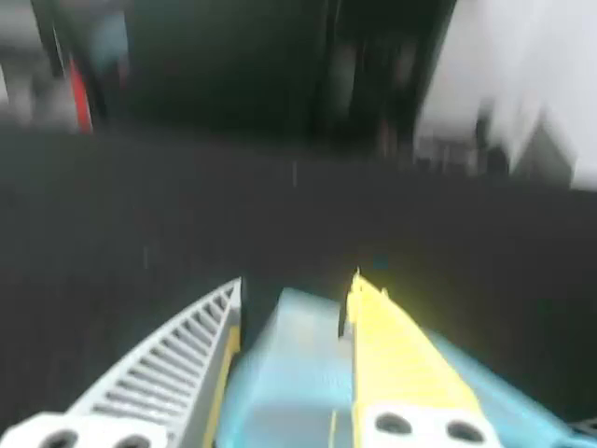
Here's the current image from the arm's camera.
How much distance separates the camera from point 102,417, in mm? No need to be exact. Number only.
76
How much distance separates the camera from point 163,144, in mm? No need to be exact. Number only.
609
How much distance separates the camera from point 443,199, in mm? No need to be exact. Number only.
534
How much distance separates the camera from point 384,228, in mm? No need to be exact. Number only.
485
